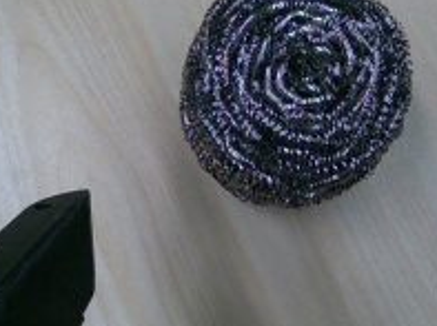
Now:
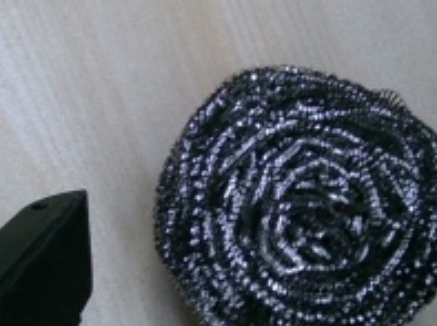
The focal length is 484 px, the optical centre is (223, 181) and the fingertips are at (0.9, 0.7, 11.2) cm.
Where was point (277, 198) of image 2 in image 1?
[276, 54]
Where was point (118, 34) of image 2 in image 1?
out of view
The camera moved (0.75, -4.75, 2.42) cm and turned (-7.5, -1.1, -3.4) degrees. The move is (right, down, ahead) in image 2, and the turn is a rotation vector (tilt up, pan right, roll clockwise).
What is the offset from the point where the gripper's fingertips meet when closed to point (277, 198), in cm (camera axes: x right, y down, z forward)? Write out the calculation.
Same point in image 1: (276, 54)
Lens distortion: small
Without the rotation = (276, 54) rotated by (7.5, 1.1, 3.4) degrees = (298, -13)
Parallax in y = -13 - 198 = -211 px
Pixels from centre = -13 - 181 = -194 px
Depth = (focal length · move down - pixels from centre · move ahead) / parallax = (484 · (-4.75) - (-194) · 2.42) / (-211) = (-2299 - (-469.48)) / (-211) = -1829.52 / (-211) = 8.7 cm
Right of the camera = (x - centre x) · depth / focal length = (277 - 223) · 8.7 / 484 = 1.0 cm
Down from the camera = (y - centre y) · depth / focal length = (198 - 181) · 8.7 / 484 = 0.3 cm
From the fingertips = (right, down, depth) - fingertips = (1.0, 0.3, 8.7) - (0.9, 0.7, 11.2) = (0.1, -0.4, -2.5) cm
Would the fingertips close on that exact spot? maybe
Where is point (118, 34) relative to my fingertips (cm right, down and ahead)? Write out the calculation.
Same point in image 1: out of view, so can't triangulate
Depth by eye ≈ 12.7 cm
Right of the camera = (x - centre x) · depth / focal length = (118 - 223) · 12.7 / 484 = -2.8 cm
Down from the camera = (y - centre y) · depth / focal length = (34 - 181) · 12.7 / 484 = -3.9 cm
From the fingertips = (right, down, depth) - fingertips = (-2.8, -3.9, 12.7) - (0.9, 0.7, 11.2) = (-3.7, -4.6, 1.5) cm
Would the fingertips close on that exact spot? no
